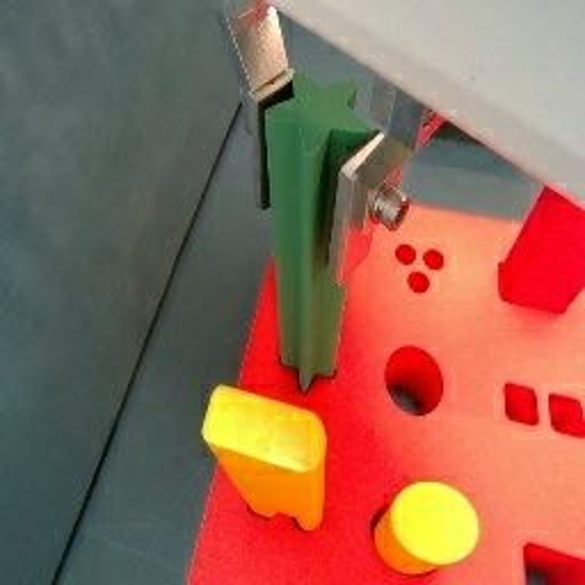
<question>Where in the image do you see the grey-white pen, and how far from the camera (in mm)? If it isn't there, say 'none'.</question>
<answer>none</answer>
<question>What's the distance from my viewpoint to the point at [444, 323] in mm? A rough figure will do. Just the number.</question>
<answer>239</answer>
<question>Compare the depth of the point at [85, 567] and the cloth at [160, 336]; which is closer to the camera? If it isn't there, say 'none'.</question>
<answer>none</answer>
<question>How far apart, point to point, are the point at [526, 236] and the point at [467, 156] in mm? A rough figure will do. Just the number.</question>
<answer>181</answer>
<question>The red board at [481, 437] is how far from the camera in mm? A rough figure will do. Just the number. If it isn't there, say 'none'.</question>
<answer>207</answer>
